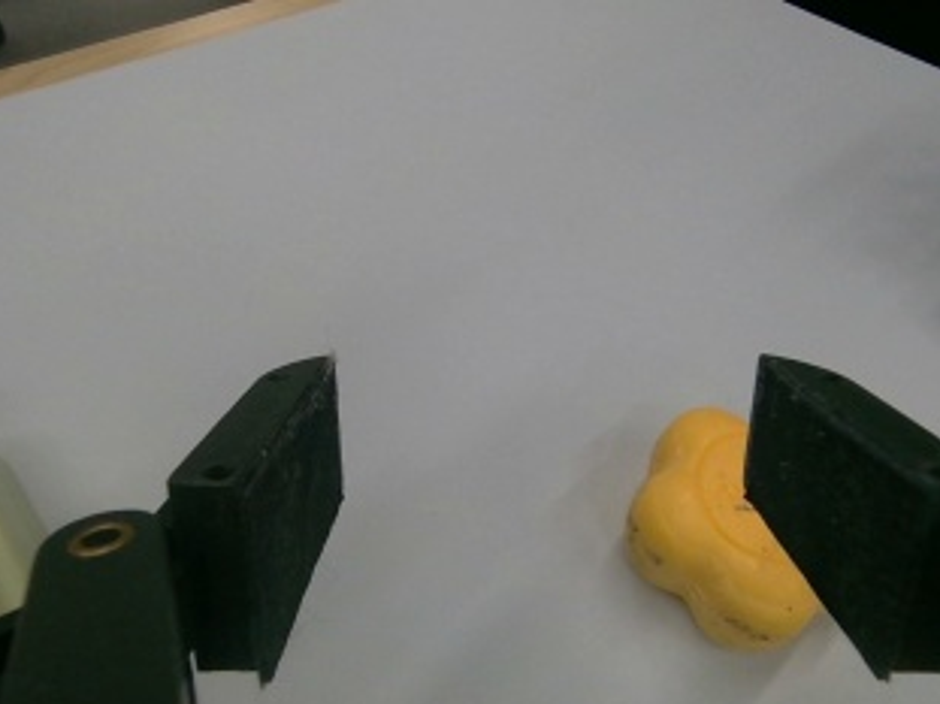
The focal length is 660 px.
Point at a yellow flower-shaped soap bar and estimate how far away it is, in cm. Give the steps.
Pixel: (708, 554)
Opposite edges: (664, 432), (751, 648)
Size in pixels = sqrt((751 - 664)^2 + (648 - 432)^2) = 233 px
Actual size ≈ 5.9 cm
Distance = focal length * actual size / size in pixels = 660 * 5.9 / 233 = 16.7 cm
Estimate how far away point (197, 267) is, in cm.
25.7
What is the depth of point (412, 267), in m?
0.26
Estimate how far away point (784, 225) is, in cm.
29.1
